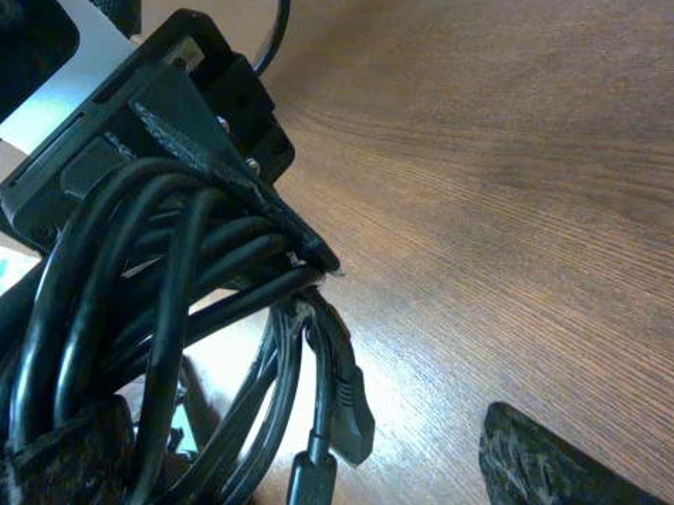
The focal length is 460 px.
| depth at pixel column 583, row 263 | 24.7cm |
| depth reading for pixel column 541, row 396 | 23.7cm |
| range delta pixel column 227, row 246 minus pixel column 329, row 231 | -32.8cm |
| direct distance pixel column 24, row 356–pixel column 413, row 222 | 30.1cm |
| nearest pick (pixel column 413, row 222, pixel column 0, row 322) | pixel column 0, row 322 |
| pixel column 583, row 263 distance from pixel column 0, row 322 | 25.3cm |
